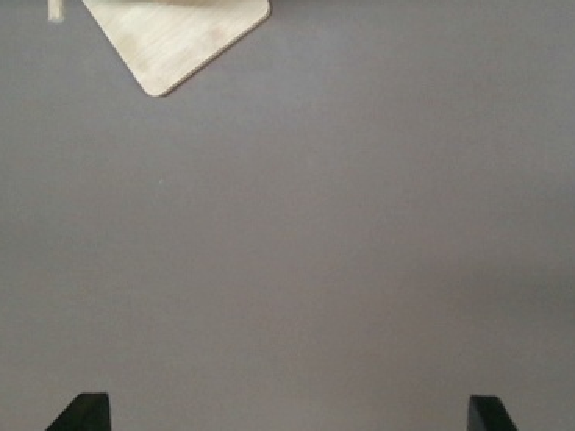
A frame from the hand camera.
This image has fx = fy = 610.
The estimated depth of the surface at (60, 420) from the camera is 5.5 inches.
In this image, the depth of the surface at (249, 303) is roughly 26.2 inches.
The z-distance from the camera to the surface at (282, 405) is 26.6 inches.
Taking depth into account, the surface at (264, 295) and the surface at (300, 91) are 8.7 inches apart.
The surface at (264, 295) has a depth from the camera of 26.0 inches.
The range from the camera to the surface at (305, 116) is 24.5 inches.
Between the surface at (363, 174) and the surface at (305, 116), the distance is 3.3 inches.
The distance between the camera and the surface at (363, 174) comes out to 24.5 inches.
